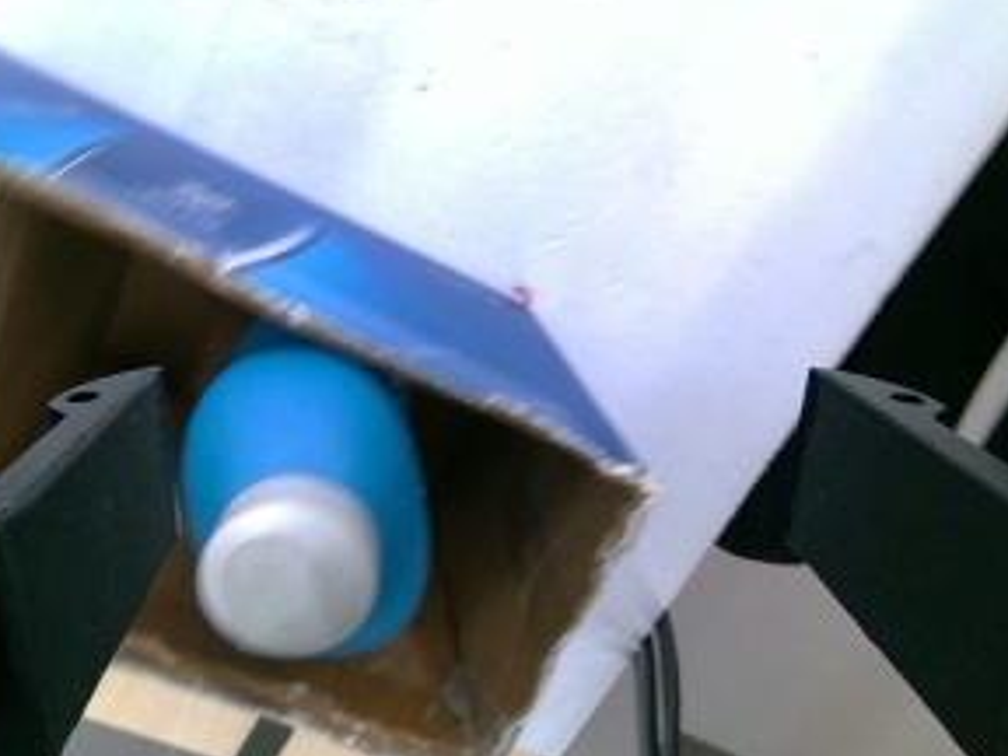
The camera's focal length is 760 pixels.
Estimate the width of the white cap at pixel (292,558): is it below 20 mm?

no

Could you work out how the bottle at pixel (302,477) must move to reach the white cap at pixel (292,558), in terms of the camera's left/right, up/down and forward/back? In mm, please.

left by 1 mm, down by 13 mm, back by 10 mm

